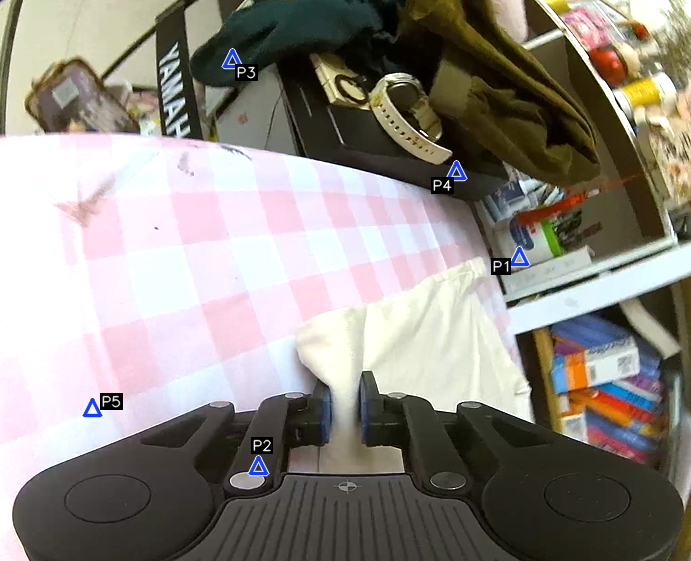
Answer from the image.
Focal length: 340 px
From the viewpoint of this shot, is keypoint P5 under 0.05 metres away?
No
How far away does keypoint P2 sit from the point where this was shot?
Approximately 0.063 metres
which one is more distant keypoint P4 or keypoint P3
Keypoint P4
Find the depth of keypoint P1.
Approximately 0.491 metres
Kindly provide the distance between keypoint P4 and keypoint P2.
Approximately 0.343 metres
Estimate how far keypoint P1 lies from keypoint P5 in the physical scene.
Approximately 0.546 metres
